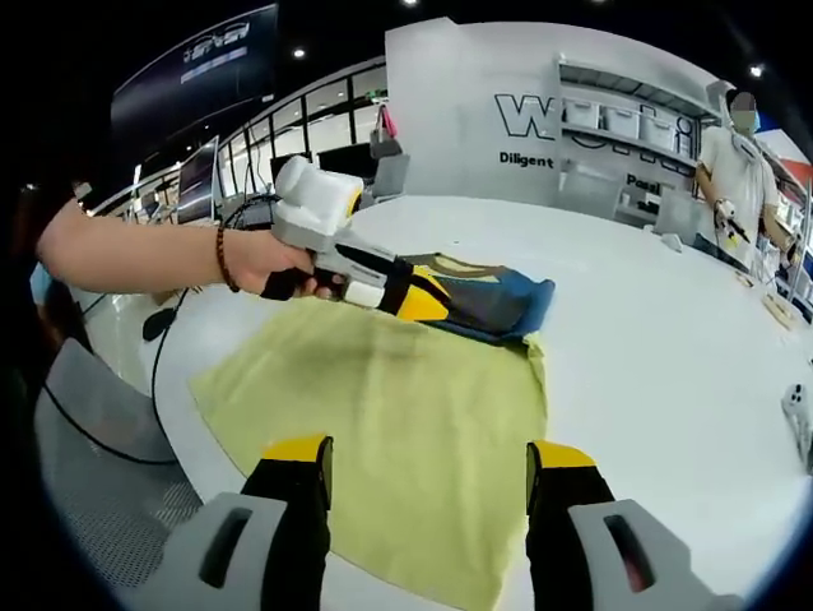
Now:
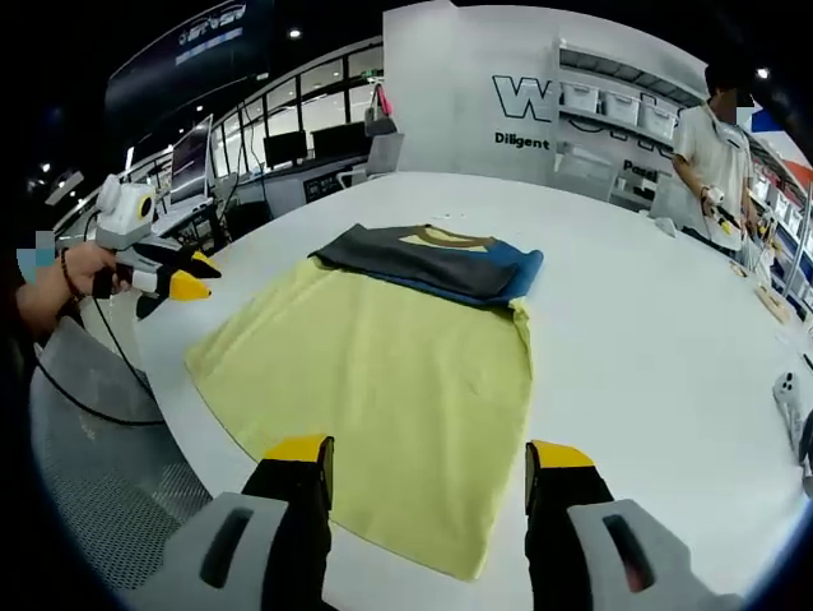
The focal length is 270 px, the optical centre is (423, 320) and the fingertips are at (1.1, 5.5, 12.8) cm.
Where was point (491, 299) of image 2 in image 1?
[505, 334]
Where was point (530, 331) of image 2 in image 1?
[544, 367]
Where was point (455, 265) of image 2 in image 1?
[467, 298]
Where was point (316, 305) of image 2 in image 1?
[327, 339]
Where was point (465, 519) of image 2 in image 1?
[481, 558]
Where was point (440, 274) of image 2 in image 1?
[452, 308]
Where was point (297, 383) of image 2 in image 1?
[310, 421]
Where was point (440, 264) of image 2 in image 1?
[452, 297]
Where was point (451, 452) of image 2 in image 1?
[468, 493]
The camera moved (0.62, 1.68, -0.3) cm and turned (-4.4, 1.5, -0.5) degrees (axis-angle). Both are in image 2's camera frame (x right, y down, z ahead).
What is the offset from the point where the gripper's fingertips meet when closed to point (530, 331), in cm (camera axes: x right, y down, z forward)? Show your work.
In image 1: (544, 367)
Lens distortion: too large to triangulate
Depth by eye ≈ 23.5 cm
Right of the camera ≈ 9.9 cm
Down from the camera ≈ 1.0 cm
Offset = (right, down, depth) − fingertips = (9.9, 1.0, 23.5) − (1.1, 5.5, 12.8) = (8.8, -4.5, 10.7) cm
Between the fingers? no
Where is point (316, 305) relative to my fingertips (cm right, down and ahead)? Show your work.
In image 1: (327, 339)
Lens distortion: too large to triangulate
Depth by eye ≈ 30.1 cm
Right of the camera ≈ -12.7 cm
Down from the camera ≈ -1.7 cm
Offset = (right, down, depth) − fingertips = (-12.7, -1.7, 30.1) − (1.1, 5.5, 12.8) = (-13.8, -7.2, 17.3) cm
Between the fingers? no
